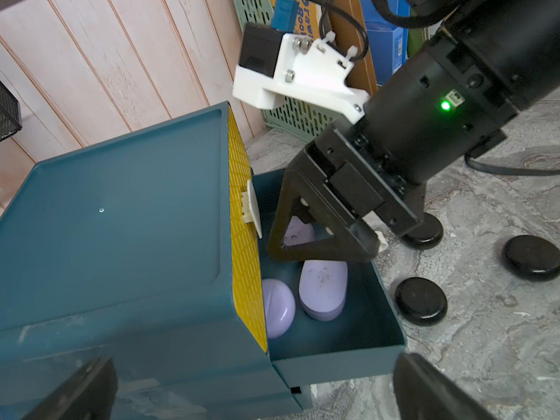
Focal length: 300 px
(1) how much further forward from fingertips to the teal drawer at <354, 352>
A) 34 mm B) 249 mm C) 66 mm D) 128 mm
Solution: C)
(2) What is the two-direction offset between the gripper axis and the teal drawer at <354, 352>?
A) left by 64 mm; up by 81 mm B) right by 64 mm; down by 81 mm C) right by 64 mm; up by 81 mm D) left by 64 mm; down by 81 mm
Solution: B)
